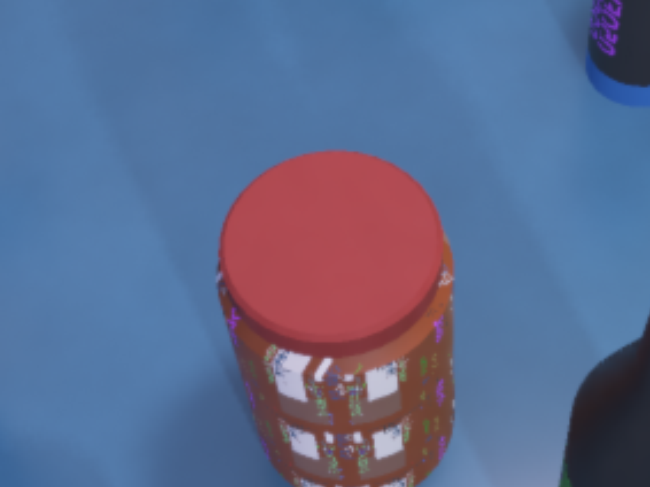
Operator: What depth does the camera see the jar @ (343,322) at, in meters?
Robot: 0.456
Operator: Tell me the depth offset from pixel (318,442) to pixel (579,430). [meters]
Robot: -0.087
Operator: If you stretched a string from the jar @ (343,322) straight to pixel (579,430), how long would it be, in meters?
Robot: 0.078
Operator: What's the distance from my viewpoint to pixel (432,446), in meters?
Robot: 0.554
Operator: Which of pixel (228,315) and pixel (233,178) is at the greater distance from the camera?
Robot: pixel (233,178)
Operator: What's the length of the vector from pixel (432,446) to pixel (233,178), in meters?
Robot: 0.171
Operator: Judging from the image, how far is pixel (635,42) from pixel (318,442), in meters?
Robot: 0.230
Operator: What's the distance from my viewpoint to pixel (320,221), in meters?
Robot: 0.475
